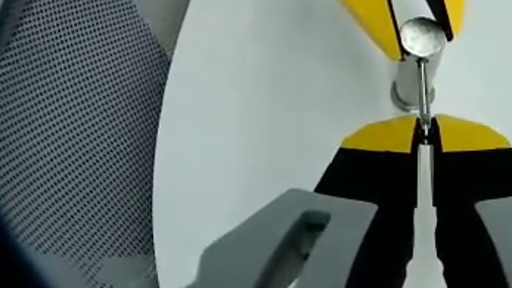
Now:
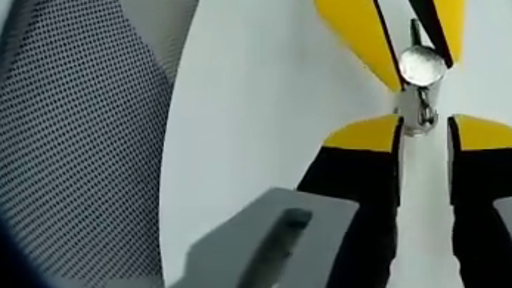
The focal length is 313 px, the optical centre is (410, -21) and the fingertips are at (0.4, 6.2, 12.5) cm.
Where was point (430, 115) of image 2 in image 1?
[428, 87]
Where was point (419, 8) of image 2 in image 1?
out of view
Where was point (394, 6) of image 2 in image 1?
out of view
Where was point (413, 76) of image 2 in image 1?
[413, 46]
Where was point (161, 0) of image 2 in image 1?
out of view
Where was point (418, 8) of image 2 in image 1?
out of view
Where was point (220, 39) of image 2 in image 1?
[219, 11]
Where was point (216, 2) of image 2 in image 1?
out of view
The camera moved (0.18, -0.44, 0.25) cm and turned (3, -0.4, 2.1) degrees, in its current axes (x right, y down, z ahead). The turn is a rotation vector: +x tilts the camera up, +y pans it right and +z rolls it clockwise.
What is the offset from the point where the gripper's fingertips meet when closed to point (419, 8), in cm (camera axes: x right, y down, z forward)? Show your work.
Match in image 1: out of view, so can't triangulate
Estimated depth ≈ 13.1 cm
Right of the camera = (x - centre x) * depth / focal length = (419 - 410) * 13.1 / 313 = 0.4 cm
Down from the camera = (y - centre y) * depth / focal length = (8 - (-21)) * 13.1 / 313 = 1.2 cm
From the fingertips = (right, down, depth) - fingertips = (0.4, 1.2, 13.1) - (0.4, 6.2, 12.5) = (0.0, -5.0, 0.6) cm
Would the fingertips close on that exact spot? no
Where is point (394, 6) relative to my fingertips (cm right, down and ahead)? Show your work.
Match in image 1: out of view, so can't triangulate
Estimated depth ≈ 23.0 cm
Right of the camera = (x - centre x) * depth / focal length = (394 - 410) * 23.0 / 313 = -1.2 cm
Down from the camera = (y - centre y) * depth / focal length = (6 - (-21)) * 23.0 / 313 = 2.0 cm
From the fingertips = (right, down, depth) - fingertips = (-1.2, 2.0, 23.0) - (0.4, 6.2, 12.5) = (-1.6, -4.2, 10.5) cm
Would the fingertips close on that exact spot? no
